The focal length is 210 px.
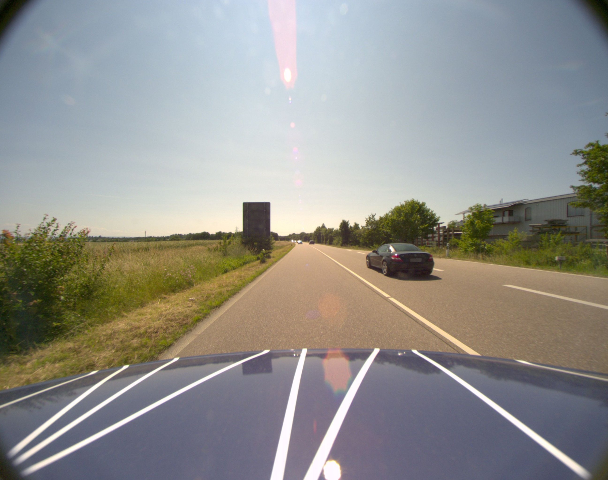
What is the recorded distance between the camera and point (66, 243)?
15.0 ft

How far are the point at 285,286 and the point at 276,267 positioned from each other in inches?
226

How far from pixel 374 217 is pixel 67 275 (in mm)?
38619

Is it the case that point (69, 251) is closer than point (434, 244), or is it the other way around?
point (69, 251)

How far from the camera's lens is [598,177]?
9.77 metres

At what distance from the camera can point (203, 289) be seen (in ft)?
25.8

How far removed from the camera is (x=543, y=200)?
1468 inches

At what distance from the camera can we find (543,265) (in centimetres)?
1591

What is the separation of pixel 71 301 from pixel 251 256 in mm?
12390

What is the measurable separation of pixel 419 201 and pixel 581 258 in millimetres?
17694

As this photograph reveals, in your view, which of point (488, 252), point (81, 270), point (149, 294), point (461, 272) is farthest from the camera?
point (488, 252)

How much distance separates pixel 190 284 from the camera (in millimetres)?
7805

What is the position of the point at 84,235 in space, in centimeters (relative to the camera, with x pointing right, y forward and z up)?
(-504, 488, 15)

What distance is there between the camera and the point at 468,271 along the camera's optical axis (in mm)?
5438

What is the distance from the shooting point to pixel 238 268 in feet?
44.4

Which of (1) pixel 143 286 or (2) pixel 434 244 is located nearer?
(1) pixel 143 286

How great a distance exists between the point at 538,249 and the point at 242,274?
24.6 metres

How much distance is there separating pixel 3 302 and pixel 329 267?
10981 millimetres

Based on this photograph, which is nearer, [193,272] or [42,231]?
[42,231]

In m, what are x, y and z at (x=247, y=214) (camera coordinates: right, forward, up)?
(-5.74, 21.16, 2.75)

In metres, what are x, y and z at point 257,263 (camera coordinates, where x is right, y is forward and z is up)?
(-3.71, 16.51, -1.59)

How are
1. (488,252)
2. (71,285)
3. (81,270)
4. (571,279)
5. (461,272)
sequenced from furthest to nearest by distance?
(488,252), (571,279), (461,272), (71,285), (81,270)

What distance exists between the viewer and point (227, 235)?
17234 millimetres
